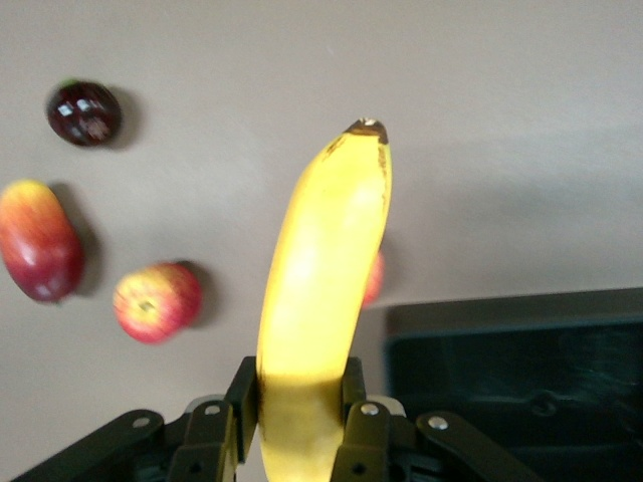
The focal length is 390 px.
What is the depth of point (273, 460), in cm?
14.5
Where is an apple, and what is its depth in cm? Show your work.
Pixel: (157, 298)
Edge pixels: (144, 267), (171, 335)
Apparent size = √((171 − 144)² + (335 − 267)²) = 73 px
True size ≈ 6.7 cm
Depth = focal length × true size ÷ apparent size = 390 × 6.7 ÷ 73 = 35.8 cm
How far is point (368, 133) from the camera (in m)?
0.135
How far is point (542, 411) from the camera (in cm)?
39.0
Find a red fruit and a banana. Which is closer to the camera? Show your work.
Red fruit: pixel (41, 248), depth ≈ 36.1 cm
Banana: pixel (334, 225), depth ≈ 13.0 cm
Depths: 13.0 < 36.1
Answer: banana
